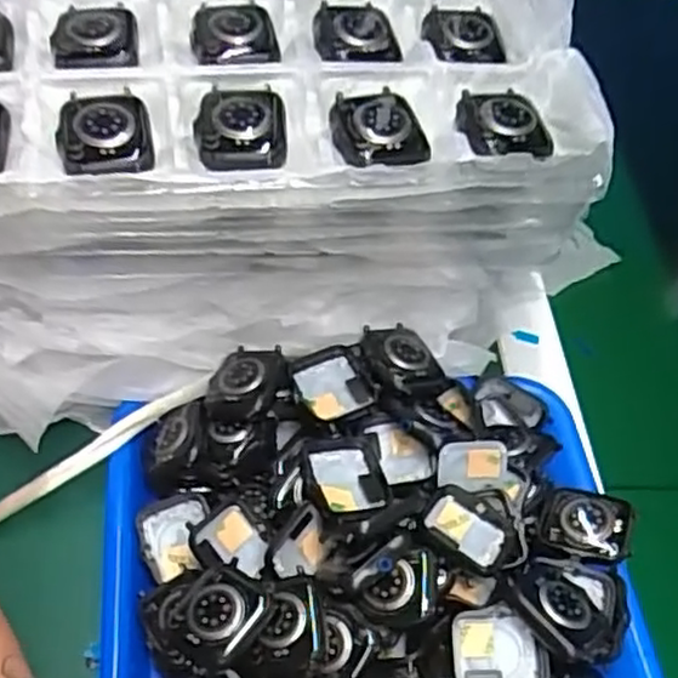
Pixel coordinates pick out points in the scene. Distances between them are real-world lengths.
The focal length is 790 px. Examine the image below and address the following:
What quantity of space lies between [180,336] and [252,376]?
42mm

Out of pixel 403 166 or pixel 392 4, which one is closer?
pixel 403 166

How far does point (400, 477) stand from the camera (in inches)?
15.44

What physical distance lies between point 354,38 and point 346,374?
0.512 ft

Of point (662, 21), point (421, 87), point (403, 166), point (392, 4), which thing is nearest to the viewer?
point (403, 166)

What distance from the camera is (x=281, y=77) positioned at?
1.249ft

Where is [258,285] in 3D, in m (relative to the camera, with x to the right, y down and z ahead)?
(-0.041, -0.024, 0.406)

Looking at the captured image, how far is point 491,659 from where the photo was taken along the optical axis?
1.116 ft

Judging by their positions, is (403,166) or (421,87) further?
(421,87)

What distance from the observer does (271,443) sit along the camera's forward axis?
40.1 centimetres

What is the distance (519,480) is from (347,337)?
0.12 meters

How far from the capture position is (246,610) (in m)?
0.32

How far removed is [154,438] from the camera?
398 mm

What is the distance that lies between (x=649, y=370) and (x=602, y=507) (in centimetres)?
84.9

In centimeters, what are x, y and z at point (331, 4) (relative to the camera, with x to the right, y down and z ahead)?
(-0.6, -15.5, 42.5)

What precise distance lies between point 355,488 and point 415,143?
15.6 centimetres

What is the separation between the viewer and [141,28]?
16.16 inches

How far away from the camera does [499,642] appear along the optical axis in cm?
34.3

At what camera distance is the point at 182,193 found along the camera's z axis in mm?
334

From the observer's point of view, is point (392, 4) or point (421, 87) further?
point (392, 4)

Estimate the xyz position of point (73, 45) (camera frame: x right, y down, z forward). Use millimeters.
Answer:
(-123, -129, 390)

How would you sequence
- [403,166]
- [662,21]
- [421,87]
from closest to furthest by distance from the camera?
[403,166] → [421,87] → [662,21]

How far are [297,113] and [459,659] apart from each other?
253 millimetres
